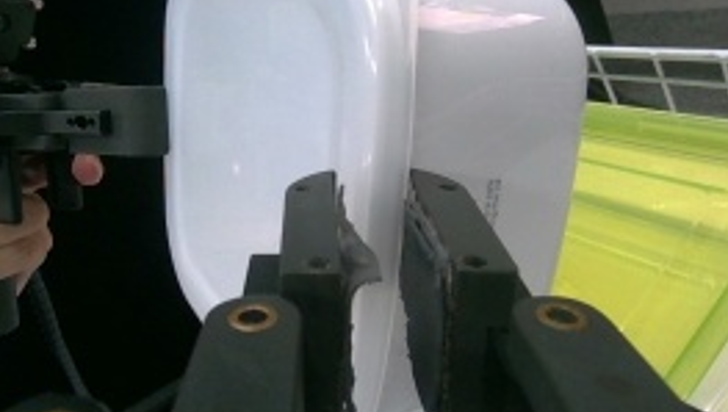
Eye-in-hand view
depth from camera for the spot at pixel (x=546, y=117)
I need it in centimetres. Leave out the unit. 15.5
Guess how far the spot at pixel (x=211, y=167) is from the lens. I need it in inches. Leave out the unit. 7.4
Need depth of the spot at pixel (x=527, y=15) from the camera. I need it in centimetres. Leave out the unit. 14.7
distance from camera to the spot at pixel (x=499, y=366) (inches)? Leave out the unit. 3.0
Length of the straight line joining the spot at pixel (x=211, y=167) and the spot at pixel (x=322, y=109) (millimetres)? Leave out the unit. 72
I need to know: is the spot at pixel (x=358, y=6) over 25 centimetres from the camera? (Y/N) N.
